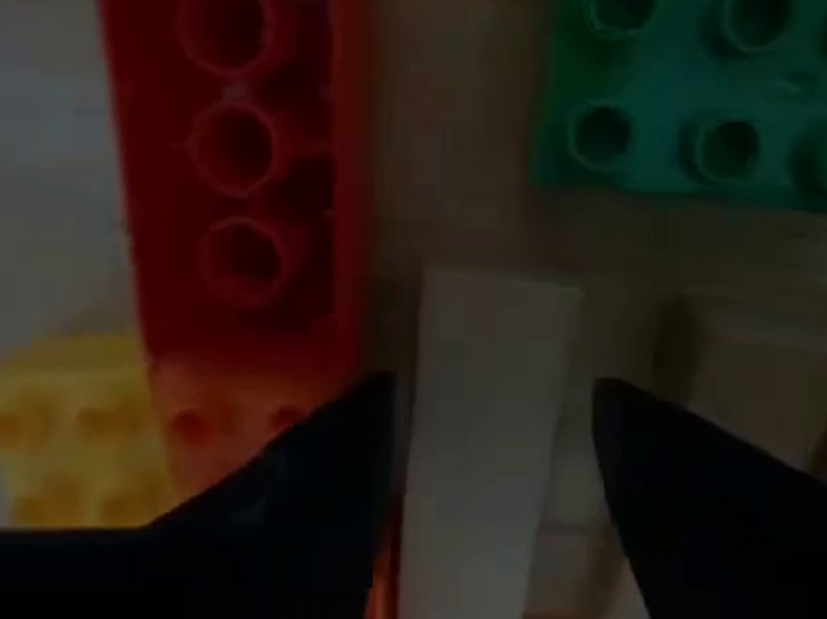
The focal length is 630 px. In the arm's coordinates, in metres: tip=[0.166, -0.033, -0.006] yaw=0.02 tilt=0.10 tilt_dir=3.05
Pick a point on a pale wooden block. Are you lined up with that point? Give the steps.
Pale wooden block: at (486, 420)
Where the gripper would land: (502, 393)
Gap right in the picture ≈ -0.003 m
Gap up in the picture ≈ -0.005 m
Picture right, in the arm's axes = (cos(yaw), sin(yaw)) = (cos(0.02), sin(0.02)) = (1.000, 0.020)
Picture up, in the arm's axes = (-sin(yaw), cos(yaw)) = (-0.020, 1.000)
Move = gap right × picture right + gap up × picture up = -0.003 × (1.000, 0.020) + (-0.005) × (-0.020, 1.000) = (-0.003, -0.005) m
Goal = tip + move = (0.166, -0.033) + (-0.003, -0.005) = (0.163, -0.038) m
Distance to move = √((-0.003)² + (-0.005)²) = 0.006 m
Lined up (within 0.02 m)? 0.006 < 0.02, so yes
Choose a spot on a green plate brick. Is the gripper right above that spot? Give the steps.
Green plate brick: at (775, 80)
Where the gripper would land: (502, 393)
Gap right in the picture ≈ 0.034 m
Gap up in the picture ≈ 0.052 m
Picture right, in the arm's axes = (cos(yaw), sin(yaw)) = (cos(0.02), sin(0.02)) = (1.000, 0.020)
Picture up, in the arm's axes = (-sin(yaw), cos(yaw)) = (-0.020, 1.000)
Move = gap right × picture right + gap up × picture up = 0.034 × (1.000, 0.020) + 0.052 × (-0.020, 1.000) = (0.033, 0.053) m
Goal = tip + move = (0.166, -0.033) + (0.033, 0.053) = (0.199, 0.020) m
Distance to move = √(0.033² + 0.053²) = 0.062 m
Lined up (within 0.02 m)? 0.062 ≥ 0.02, so no
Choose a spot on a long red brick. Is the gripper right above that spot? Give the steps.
Long red brick: at (245, 167)
Where the gripper would land: (502, 393)
Gap right in the picture ≈ -0.038 m
Gap up in the picture ≈ 0.041 m
Picture right, in the arm's axes = (cos(yaw), sin(yaw)) = (cos(0.02), sin(0.02)) = (1.000, 0.020)
Picture up, in the arm's axes = (-sin(yaw), cos(yaw)) = (-0.020, 1.000)
Move = gap right × picture right + gap up × picture up = -0.038 × (1.000, 0.020) + 0.041 × (-0.020, 1.000) = (-0.039, 0.040) m
Goal = tip + move = (0.166, -0.033) + (-0.039, 0.040) = (0.127, 0.007) m
Distance to move = √((-0.039)² + 0.040²) = 0.056 m
Lined up (within 0.02 m)? 0.056 ≥ 0.02, so no
